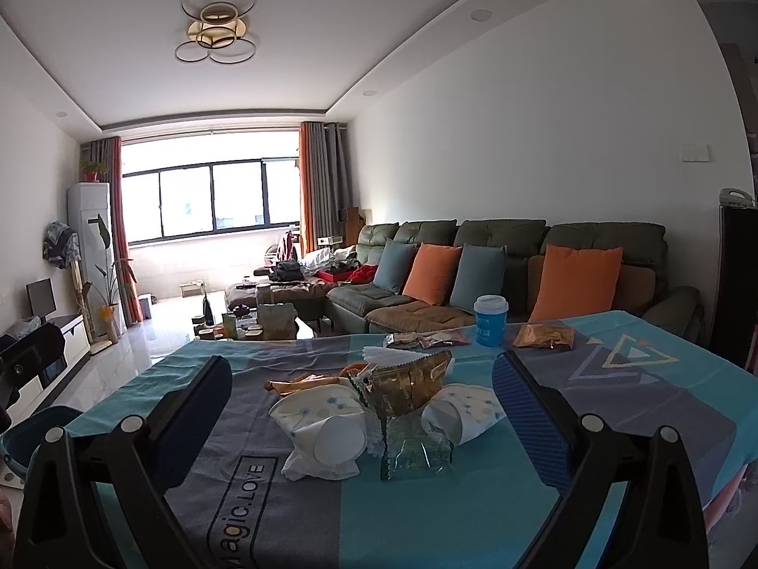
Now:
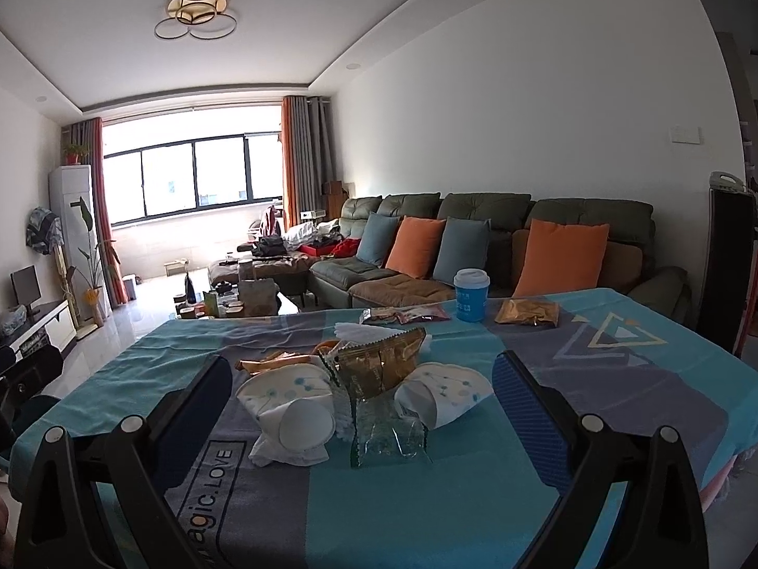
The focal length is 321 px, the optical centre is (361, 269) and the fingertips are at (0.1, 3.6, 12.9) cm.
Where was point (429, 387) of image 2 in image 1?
[455, 405]
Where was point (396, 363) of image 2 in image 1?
[424, 384]
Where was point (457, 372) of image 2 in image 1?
[480, 392]
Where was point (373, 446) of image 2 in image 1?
[402, 461]
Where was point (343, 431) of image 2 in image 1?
[374, 447]
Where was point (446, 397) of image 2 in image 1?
[471, 415]
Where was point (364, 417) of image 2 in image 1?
[394, 434]
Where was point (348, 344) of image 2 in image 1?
[376, 366]
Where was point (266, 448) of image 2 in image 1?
[299, 463]
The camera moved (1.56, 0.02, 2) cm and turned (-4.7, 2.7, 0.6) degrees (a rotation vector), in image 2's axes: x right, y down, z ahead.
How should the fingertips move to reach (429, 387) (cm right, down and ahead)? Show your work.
In image 1: (455, 405)
Lens distortion: too large to triangulate
Estimated depth ≈ 25.2 cm
Right of the camera ≈ 5.7 cm
Down from the camera ≈ 9.9 cm
From the fingertips = (right, down, depth) - fingertips = (5.7, 9.9, 25.2) - (0.1, 3.6, 12.9) = (5.6, 6.3, 12.3) cm
Between the fingers? no
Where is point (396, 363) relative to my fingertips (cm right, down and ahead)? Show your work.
In image 1: (424, 384)
Lens distortion: too large to triangulate
Estimated depth ≈ 26.8 cm
Right of the camera ≈ 3.0 cm
Down from the camera ≈ 8.2 cm
From the fingertips = (right, down, depth) - fingertips = (3.0, 8.2, 26.8) - (0.1, 3.6, 12.9) = (2.9, 4.6, 13.9) cm
Between the fingers? no
